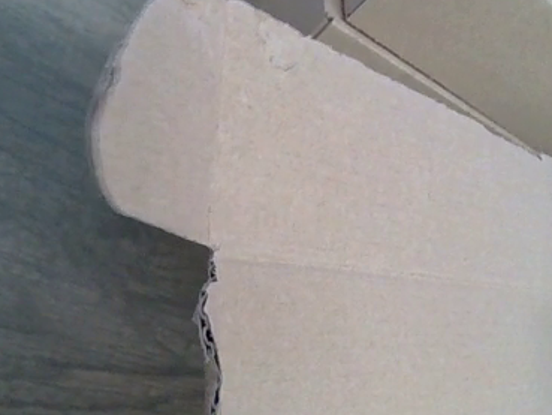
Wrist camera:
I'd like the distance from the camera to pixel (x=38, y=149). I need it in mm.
300 millimetres
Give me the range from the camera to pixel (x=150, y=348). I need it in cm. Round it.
28 centimetres
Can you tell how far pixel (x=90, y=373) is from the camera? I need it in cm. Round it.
26 centimetres
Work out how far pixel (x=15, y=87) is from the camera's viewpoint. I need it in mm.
311 millimetres
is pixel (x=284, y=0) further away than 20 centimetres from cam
Yep
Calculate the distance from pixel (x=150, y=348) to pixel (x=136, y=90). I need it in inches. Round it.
8 inches
